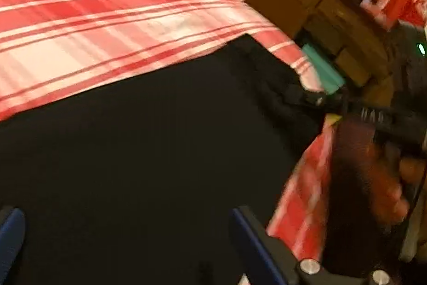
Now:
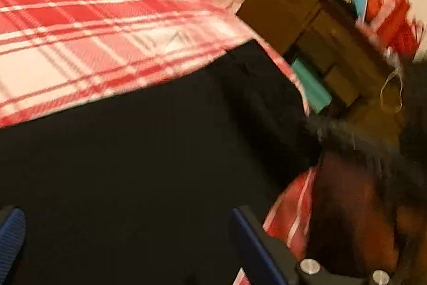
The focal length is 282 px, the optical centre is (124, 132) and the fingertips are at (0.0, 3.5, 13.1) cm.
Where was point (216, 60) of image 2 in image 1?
[227, 43]
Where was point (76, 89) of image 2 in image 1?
[97, 73]
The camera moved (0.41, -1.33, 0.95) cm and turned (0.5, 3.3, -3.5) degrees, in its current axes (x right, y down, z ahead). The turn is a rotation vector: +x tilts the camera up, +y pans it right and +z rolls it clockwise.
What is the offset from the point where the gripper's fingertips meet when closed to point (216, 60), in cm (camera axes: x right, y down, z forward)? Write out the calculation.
In image 1: (227, 43)
Lens distortion: too large to triangulate
Depth by eye ~ 30.8 cm
Right of the camera ~ 10.7 cm
Down from the camera ~ -8.4 cm
From the fingertips = (right, down, depth) - fingertips = (10.7, -8.4, 30.8) - (0.0, 3.5, 13.1) = (10.7, -11.9, 17.7) cm
Between the fingers? no
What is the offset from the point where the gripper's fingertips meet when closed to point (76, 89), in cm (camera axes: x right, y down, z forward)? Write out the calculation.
In image 1: (97, 73)
Lens distortion: small
Without the rotation = (97, 73) rotated by (-0.5, -3.3, 3.5) degrees = (84, 73)
Shift in y = 73 - 89 = -16 px
Pixels from centre = 73 - 132 = -59 px
Depth = (focal length * move down - pixels from centre * move ahead) / shift = (282 * (-1.33) - (-59) * 0.95) / (-16) = (-375.06 - (-56.05)) / (-16) = -319.01 / (-16) = 19.9 cm
Right of the camera = (x - centre x) * depth / focal length = (76 - 124) * 19.9 / 282 = -3.4 cm
Down from the camera = (y - centre y) * depth / focal length = (89 - 132) * 19.9 / 282 = -3.0 cm
From the fingertips = (right, down, depth) - fingertips = (-3.4, -3.0, 19.9) - (0.0, 3.5, 13.1) = (-3.4, -6.5, 6.8) cm
Between the fingers? no
